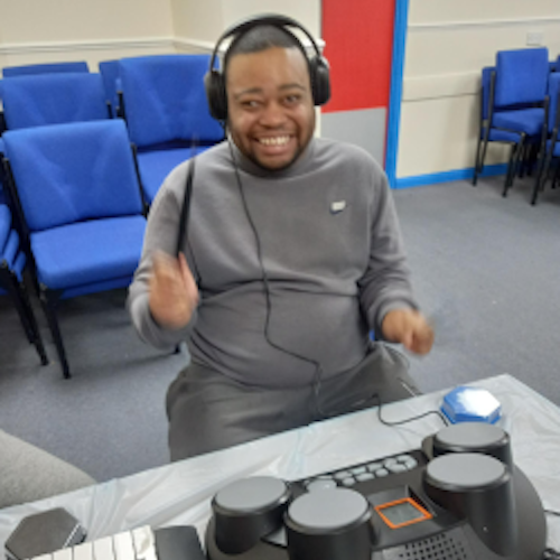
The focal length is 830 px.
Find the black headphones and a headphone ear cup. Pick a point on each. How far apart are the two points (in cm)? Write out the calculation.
Black headphones: at (241, 30), depth ≈ 154.5 cm
Headphone ear cup: at (216, 94), depth ≈ 162.5 cm
Difference across the image ≈ 11.5 cm
Depth difference = 162.5 − 154.5 = 8.0 cm
Distance = √(difference across the image² + depth difference²) = √(11.5² + 8.0²) = 14.0 cm
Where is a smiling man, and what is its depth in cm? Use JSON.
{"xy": [276, 266], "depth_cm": 165.1}
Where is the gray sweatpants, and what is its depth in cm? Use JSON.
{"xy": [269, 408], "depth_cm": 160.0}
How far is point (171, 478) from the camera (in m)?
1.339
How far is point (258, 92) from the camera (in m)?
1.580
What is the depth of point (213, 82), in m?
1.618
